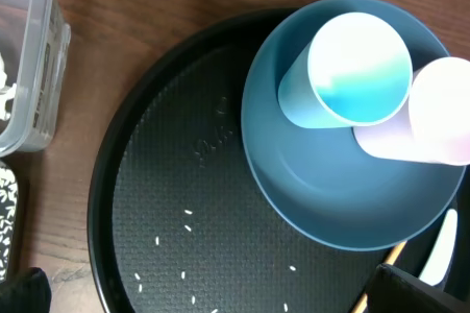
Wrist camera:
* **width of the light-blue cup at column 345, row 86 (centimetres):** 8.3
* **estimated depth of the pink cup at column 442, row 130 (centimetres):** 23.5
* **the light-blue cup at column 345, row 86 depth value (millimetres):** 267
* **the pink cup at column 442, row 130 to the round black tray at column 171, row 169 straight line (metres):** 0.203
